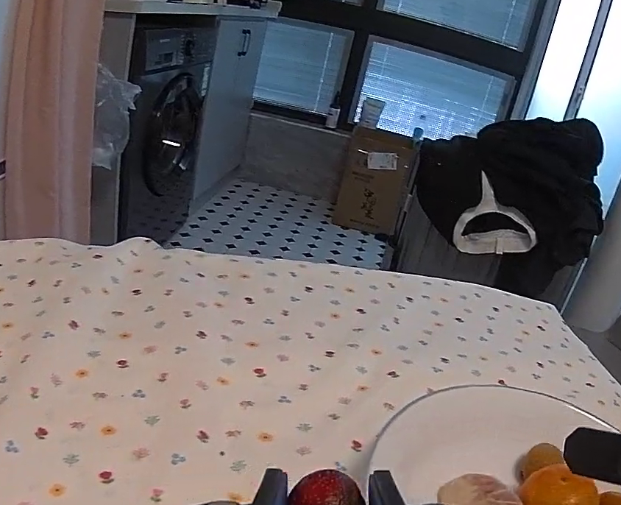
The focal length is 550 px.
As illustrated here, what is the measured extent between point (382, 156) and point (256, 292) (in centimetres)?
207.5

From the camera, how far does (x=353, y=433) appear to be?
0.975ft

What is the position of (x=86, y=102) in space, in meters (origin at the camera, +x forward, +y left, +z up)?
(1.131, 0.497, 0.353)

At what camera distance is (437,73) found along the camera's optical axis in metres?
2.595

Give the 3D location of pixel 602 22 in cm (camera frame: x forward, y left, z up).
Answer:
(157.6, -97.0, 83.9)

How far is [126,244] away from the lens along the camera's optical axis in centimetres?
44.7

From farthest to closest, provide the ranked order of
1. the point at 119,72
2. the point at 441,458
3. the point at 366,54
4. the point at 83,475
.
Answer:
the point at 366,54 → the point at 119,72 → the point at 441,458 → the point at 83,475

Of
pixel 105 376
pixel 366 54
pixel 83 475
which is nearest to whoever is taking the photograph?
pixel 83 475

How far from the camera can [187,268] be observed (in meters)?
0.425

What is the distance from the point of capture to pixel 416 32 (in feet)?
8.210

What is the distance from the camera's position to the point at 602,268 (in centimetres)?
118.0

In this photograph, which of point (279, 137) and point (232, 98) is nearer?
point (232, 98)

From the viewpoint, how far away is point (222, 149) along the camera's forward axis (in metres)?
2.476

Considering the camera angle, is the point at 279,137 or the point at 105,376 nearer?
the point at 105,376

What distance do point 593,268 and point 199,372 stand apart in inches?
45.58

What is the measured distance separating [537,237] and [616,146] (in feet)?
1.504

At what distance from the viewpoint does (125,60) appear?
1394 millimetres

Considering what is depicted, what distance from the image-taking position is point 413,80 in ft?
8.660

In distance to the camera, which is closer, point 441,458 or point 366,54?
point 441,458

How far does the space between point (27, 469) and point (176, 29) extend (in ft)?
5.354

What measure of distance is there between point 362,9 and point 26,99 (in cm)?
193.5

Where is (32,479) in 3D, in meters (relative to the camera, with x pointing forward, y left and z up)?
(0.222, 0.136, -0.102)

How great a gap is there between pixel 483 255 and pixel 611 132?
0.634 metres
